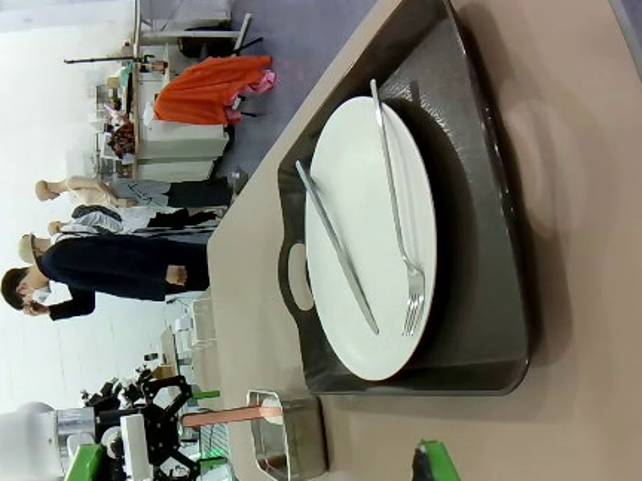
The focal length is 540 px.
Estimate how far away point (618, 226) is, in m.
0.243
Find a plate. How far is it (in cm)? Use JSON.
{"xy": [367, 232], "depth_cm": 49.1}
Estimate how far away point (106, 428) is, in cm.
60.9
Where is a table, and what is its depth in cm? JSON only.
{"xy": [627, 321], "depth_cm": 24.3}
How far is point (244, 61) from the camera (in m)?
3.126
